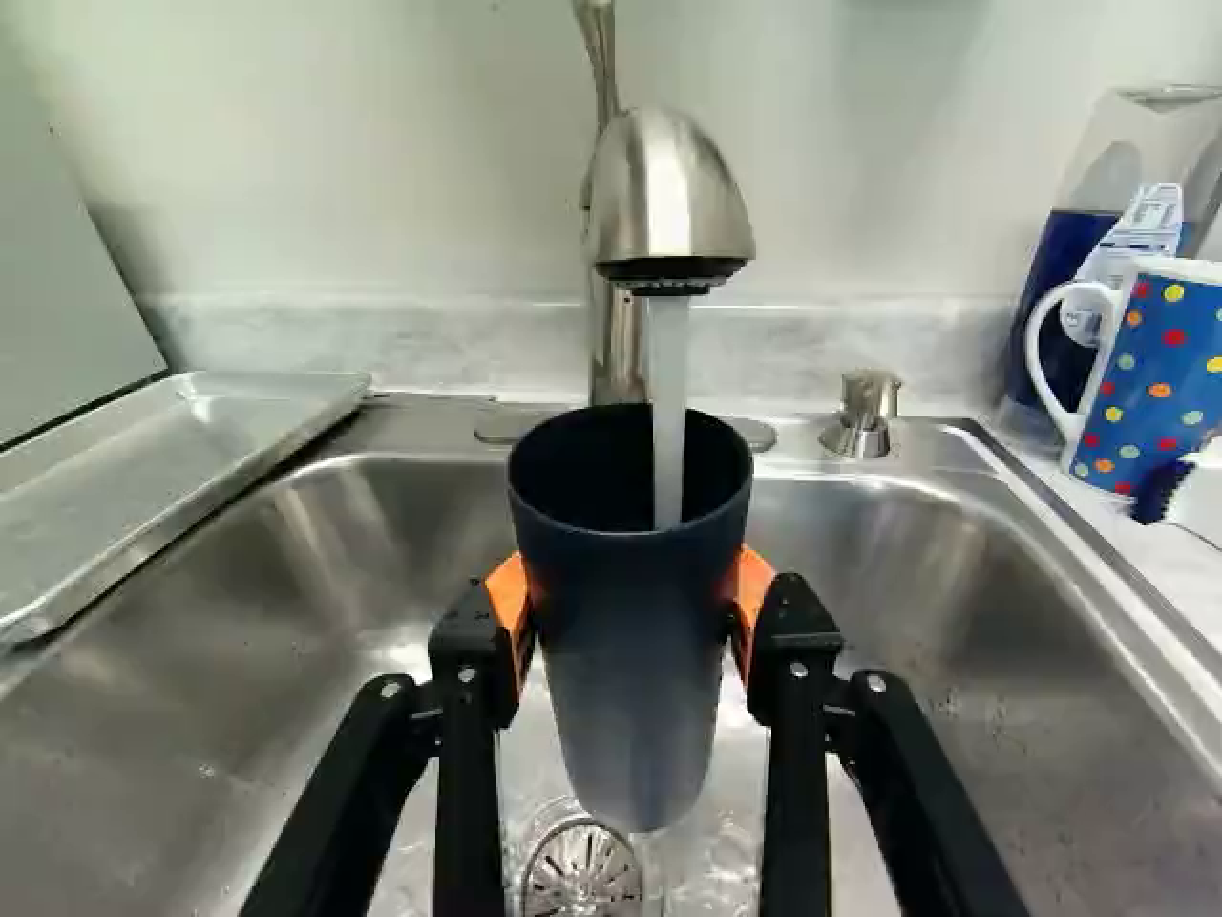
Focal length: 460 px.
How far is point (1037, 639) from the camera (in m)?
0.263
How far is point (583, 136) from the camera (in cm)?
37.2
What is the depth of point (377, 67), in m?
0.361
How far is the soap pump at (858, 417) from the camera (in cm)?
35.1
